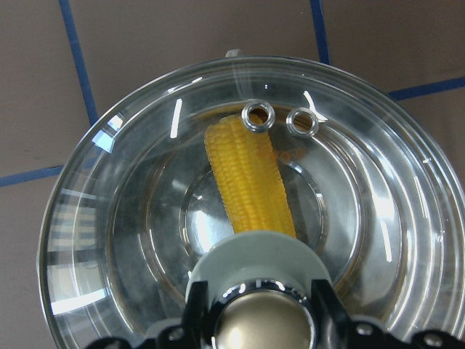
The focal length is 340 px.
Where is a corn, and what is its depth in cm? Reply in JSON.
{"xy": [241, 155], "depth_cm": 24.9}
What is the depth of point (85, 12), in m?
0.33
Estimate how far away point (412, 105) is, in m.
0.33
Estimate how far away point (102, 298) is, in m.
0.22
